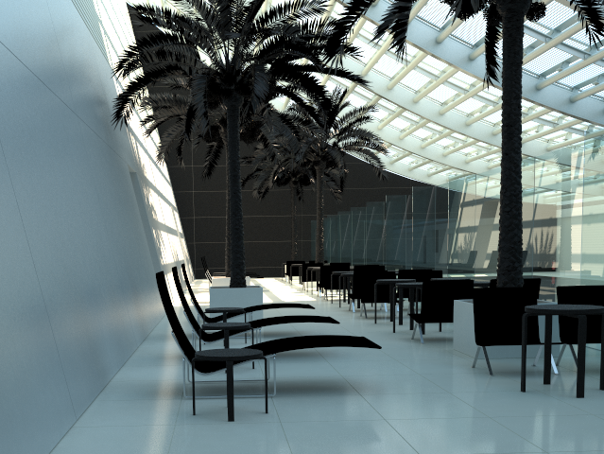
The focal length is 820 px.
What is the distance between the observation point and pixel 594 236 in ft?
33.0

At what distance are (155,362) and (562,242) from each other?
5899 millimetres

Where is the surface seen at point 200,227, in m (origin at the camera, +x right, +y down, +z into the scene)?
(-4.93, 0.03, 40.29)

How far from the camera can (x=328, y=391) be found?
304 inches

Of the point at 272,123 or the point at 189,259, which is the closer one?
the point at 272,123

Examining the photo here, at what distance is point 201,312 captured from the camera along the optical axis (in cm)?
1295

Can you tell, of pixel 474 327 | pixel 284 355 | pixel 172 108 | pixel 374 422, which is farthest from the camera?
pixel 172 108

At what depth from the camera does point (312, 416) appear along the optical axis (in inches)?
256

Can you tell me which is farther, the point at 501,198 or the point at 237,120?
the point at 237,120

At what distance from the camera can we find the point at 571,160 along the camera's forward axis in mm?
11655

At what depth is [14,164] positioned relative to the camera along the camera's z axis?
6.64 meters

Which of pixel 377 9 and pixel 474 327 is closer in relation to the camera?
pixel 474 327

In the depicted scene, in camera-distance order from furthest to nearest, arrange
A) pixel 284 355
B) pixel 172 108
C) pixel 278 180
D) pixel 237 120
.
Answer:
pixel 278 180 > pixel 172 108 > pixel 237 120 > pixel 284 355

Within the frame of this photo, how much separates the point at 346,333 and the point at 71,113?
5352 millimetres

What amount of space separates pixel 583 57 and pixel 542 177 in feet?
26.8

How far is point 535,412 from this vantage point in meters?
6.62

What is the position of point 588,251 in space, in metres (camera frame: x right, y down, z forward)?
(3.35, 0.31, 10.04)

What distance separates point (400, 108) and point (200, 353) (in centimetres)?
2599

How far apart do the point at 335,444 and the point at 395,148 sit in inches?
1295

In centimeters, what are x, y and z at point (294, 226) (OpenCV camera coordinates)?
(-36, 1, 3759)

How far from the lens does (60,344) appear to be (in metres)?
6.53

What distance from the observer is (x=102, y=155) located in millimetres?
13248

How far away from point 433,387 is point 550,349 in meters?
1.18
